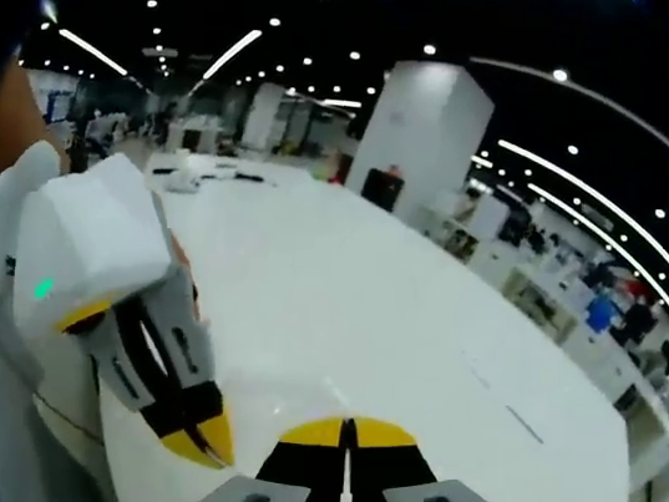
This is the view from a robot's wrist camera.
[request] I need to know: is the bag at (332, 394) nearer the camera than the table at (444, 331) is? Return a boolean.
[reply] True
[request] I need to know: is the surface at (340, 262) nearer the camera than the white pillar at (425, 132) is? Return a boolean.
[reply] True
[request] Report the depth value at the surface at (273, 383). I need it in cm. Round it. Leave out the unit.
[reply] 28
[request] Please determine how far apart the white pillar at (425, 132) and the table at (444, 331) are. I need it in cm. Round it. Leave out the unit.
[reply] 237
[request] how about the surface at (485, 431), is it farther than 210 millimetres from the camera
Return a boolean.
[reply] True
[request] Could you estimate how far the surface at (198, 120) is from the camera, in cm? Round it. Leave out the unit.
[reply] 370
